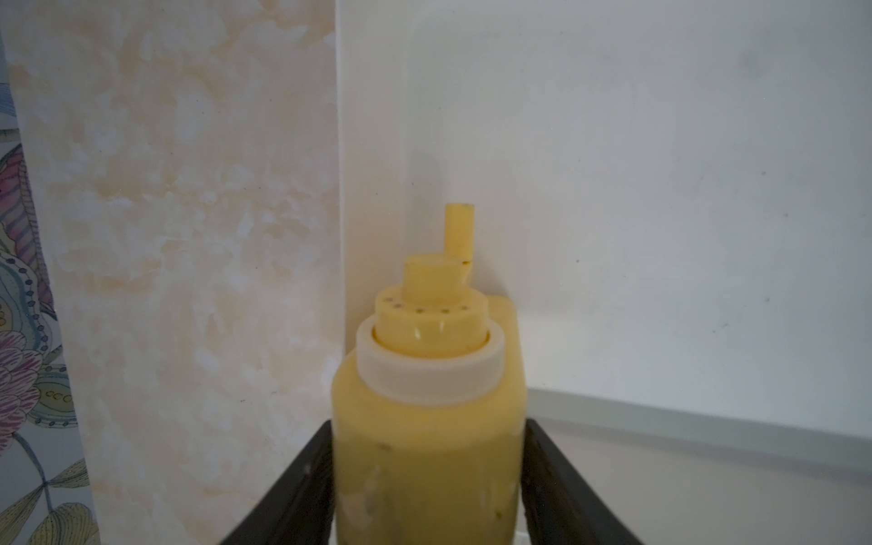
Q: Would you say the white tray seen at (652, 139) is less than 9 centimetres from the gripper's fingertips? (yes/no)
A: no
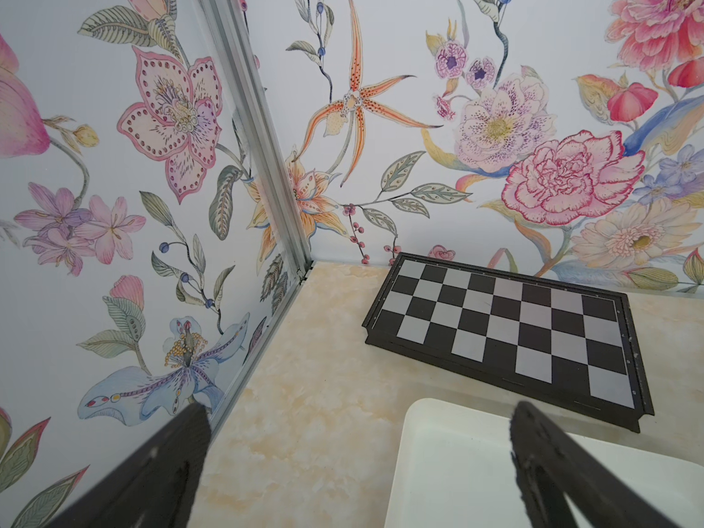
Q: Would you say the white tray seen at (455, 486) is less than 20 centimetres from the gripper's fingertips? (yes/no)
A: no
